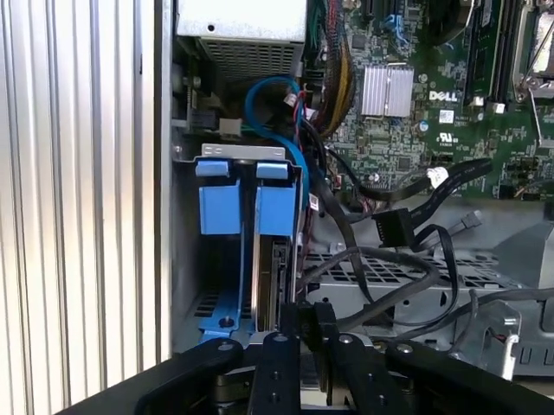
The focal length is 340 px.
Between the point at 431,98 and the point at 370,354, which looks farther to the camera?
the point at 431,98

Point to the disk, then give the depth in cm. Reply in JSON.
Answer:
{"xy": [279, 285], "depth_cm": 19.8}

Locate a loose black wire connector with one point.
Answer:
(394, 227)

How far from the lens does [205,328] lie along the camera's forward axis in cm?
22.0

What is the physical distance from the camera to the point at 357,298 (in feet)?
0.83

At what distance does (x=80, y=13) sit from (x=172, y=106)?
0.23m

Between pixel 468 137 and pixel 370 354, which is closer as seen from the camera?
pixel 370 354

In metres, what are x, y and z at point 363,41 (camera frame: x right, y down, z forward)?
(0.075, -0.150, 0.299)

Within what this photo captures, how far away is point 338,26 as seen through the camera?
0.23m

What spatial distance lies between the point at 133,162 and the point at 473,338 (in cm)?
32.4

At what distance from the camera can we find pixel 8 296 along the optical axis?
1.151 ft

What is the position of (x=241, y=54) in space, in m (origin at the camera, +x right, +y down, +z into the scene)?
(-0.020, -0.086, 0.185)

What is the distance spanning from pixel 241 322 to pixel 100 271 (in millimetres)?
201

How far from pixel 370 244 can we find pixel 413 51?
7.14 inches

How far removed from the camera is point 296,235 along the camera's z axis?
19.4 centimetres

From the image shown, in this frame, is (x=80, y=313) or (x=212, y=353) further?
(x=80, y=313)

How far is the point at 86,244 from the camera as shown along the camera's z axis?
13.61 inches

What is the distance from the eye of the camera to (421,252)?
33.8 cm

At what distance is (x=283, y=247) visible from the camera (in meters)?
0.19
